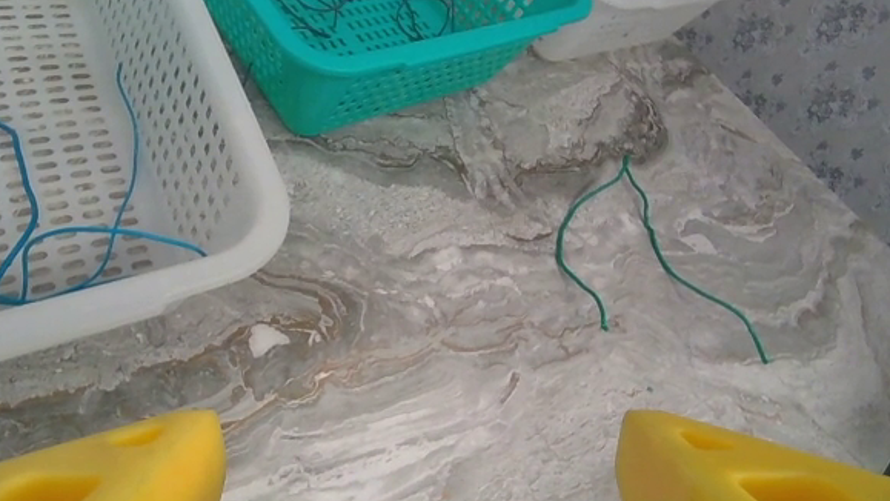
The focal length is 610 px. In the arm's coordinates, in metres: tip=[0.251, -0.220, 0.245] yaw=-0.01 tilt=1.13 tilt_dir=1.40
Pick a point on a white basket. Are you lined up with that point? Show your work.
White basket: pixel (176, 125)
Spot straight below the gripper: below the image
Gap right in the image ≈ -0.082 m
Gap up in the image ≈ 0.206 m
Image right, in the arm's axes = (cos(yaw), sin(yaw)) = (cos(-0.01), sin(-0.01)) = (1.000, -0.010)
Image up, in the arm's axes = (-sin(yaw), cos(yaw)) = (0.010, 1.000)
Move = gap right · image right + gap up · image up = -0.082 · (1.000, -0.010) + 0.206 · (0.010, 1.000) = (-0.080, 0.207) m
Target = tip + move = (0.251, -0.220) + (-0.080, 0.207) = (0.171, -0.013) m
Length of the move = √((-0.080)² + 0.207²) = 0.222 m
Lined up (within 0.02 m)? 0.222 ≥ 0.02, so no
